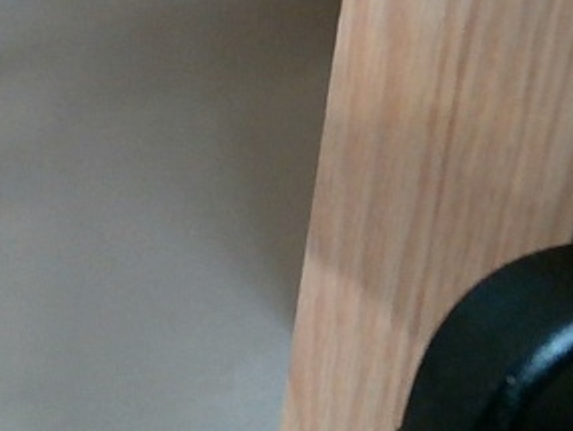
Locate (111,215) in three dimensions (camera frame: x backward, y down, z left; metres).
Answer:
(-0.369, 0.000, 0.084)

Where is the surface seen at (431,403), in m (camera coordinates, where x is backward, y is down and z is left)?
(-0.121, 0.028, -0.021)

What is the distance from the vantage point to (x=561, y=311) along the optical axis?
0.357ft

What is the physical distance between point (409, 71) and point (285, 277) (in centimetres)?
28.0

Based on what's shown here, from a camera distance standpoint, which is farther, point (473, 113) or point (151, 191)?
point (151, 191)

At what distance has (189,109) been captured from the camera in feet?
1.179

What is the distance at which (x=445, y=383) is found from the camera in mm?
117

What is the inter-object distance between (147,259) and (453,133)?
10.28 inches

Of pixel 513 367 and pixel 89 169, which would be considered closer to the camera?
pixel 513 367

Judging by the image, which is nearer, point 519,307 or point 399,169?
point 519,307

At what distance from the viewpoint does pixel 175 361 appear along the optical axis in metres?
0.430

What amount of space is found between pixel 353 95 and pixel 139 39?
17.8 cm

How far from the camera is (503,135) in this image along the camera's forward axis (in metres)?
0.142

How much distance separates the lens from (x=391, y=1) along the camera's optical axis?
0.544 ft

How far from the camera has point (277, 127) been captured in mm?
385

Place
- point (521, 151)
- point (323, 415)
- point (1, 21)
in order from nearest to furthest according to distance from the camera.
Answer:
point (521, 151)
point (323, 415)
point (1, 21)

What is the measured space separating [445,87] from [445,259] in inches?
1.34

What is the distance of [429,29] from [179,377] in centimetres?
32.0

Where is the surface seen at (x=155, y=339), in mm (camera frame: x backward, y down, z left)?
(-417, 66, 71)

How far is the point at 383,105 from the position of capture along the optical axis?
6.77 inches

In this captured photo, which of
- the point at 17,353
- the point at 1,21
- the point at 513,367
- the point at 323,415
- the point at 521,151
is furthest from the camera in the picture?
the point at 17,353

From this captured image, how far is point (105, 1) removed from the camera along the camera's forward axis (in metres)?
0.318

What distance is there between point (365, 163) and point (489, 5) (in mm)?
50
